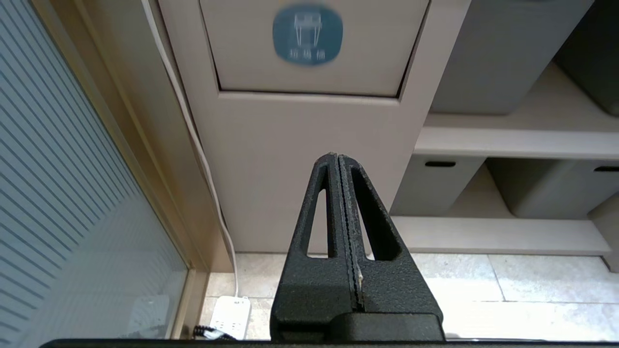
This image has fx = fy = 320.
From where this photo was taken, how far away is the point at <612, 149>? About 70.4cm.
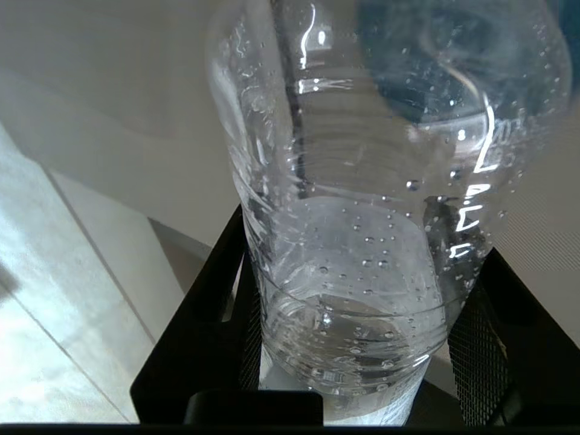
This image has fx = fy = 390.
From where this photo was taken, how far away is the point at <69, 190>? About 64.7cm.
